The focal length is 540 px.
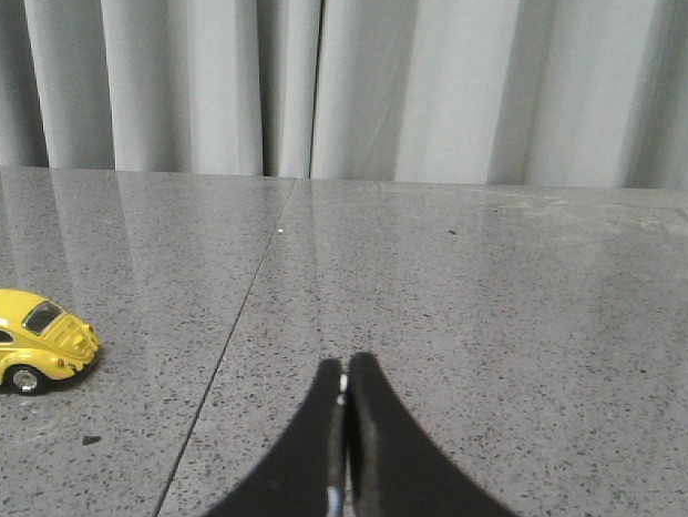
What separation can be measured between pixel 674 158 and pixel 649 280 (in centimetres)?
35.8

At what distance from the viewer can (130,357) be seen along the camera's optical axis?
307 millimetres

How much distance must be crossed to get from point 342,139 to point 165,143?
0.230 m

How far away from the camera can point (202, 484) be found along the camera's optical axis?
0.225 metres

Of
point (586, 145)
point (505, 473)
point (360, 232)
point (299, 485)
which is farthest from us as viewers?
point (586, 145)

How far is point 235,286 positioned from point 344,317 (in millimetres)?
89

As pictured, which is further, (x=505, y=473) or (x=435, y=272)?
(x=435, y=272)

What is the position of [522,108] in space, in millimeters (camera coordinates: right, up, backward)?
(223, 188, -683)

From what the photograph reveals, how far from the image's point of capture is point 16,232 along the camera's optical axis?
48.3cm

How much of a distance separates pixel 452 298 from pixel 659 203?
399 mm

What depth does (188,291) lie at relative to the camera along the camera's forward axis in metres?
0.385

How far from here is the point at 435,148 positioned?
70.6 cm

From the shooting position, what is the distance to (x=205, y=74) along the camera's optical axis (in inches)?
25.73

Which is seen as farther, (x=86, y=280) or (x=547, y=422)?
(x=86, y=280)

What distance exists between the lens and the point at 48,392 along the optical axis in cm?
27.8

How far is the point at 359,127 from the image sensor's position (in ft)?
2.262

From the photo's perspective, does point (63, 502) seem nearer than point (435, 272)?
Yes

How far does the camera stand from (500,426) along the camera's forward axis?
26.3 centimetres

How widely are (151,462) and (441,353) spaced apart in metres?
0.166

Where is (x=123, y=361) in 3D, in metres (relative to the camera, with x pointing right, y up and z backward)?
(-0.122, -0.057, -0.305)

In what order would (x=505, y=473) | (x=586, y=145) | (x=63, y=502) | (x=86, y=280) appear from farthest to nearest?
(x=586, y=145), (x=86, y=280), (x=505, y=473), (x=63, y=502)

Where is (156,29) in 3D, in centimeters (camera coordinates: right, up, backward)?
(-22.4, 27.4, -65.4)

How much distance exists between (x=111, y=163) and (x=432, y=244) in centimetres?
48.5
